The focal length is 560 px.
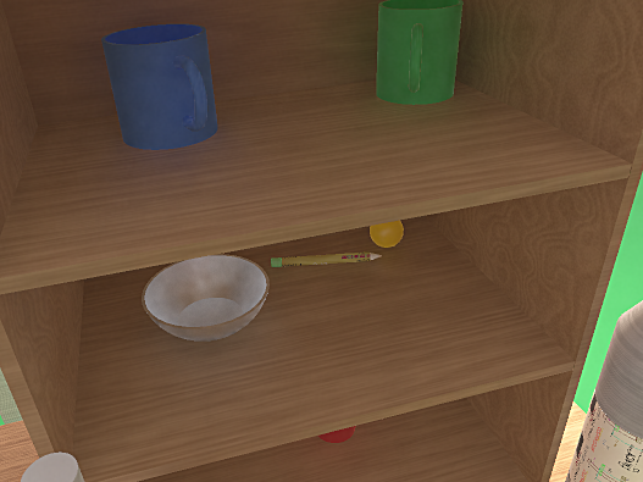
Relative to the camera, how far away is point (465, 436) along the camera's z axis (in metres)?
0.672

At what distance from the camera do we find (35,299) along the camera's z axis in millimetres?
405

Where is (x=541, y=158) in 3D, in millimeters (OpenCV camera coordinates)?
(161, -61, 429)

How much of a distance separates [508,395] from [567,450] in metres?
0.115

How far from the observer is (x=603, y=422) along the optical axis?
51.9 cm

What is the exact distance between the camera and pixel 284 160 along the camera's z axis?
0.440 metres

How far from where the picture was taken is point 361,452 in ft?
2.140

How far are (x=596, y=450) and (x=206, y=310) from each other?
1.288 ft

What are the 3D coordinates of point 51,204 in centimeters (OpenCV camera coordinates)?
(-19.1, -2.6, 38.4)

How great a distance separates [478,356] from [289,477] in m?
0.261

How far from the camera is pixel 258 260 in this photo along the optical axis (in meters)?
0.662

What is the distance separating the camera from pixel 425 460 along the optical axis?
0.642m

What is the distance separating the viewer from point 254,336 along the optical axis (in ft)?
1.788

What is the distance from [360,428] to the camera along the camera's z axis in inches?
26.81

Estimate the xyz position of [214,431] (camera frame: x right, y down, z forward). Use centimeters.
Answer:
(-8.7, 15.4, 44.5)

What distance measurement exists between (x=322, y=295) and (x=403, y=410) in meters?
0.166
